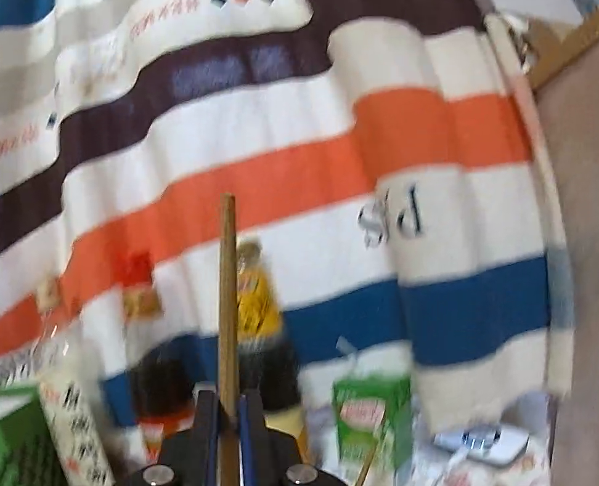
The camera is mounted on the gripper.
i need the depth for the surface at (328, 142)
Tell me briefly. The distance from the camera to the surface at (328, 142) is 34.6 cm.
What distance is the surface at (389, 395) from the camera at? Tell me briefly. Relative to the camera, the surface at (389, 395) sits at a depth of 28.7 cm.
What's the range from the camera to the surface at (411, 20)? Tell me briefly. The surface at (411, 20) has a depth from the camera of 27.9 cm.
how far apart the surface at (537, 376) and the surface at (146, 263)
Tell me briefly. The surface at (537, 376) and the surface at (146, 263) are 36.7 cm apart.
